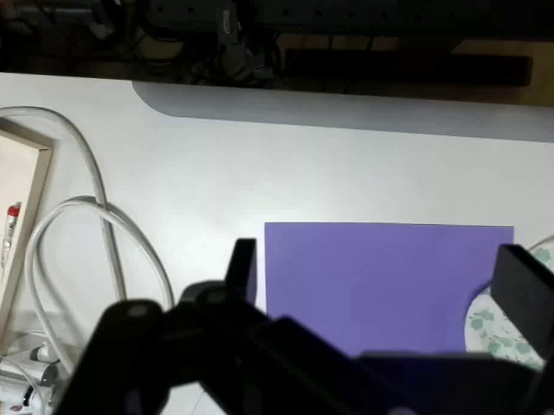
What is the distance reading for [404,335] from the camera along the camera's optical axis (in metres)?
0.475

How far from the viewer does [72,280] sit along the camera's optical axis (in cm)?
52.7

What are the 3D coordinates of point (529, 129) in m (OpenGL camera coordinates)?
(0.249, 0.078, -0.427)

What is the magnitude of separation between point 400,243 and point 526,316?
0.330 metres

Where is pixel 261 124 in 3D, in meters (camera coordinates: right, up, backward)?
(-0.017, 0.087, -0.466)

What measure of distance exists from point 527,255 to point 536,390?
7.8cm

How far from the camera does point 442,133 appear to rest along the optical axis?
44.0cm

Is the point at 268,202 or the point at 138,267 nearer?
the point at 268,202

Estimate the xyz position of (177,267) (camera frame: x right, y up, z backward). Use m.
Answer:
(-0.112, -0.068, -0.505)

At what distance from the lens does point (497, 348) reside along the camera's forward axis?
1.482ft

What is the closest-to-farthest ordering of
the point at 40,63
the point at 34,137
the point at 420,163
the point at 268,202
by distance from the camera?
the point at 420,163 < the point at 268,202 < the point at 34,137 < the point at 40,63

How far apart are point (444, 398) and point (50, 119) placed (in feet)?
1.708

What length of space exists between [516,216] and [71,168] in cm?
48.1

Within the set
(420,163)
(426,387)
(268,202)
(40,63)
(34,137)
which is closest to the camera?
(426,387)

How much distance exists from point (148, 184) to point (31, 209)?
141mm

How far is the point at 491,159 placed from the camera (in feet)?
1.428

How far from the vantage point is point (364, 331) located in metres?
0.481

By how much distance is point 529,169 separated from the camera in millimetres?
431

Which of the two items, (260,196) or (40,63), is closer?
(260,196)

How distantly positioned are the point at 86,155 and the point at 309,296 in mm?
292

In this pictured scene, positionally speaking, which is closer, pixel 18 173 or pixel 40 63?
pixel 18 173

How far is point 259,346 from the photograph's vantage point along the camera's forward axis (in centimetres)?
9.0

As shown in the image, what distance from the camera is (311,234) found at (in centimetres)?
47.5
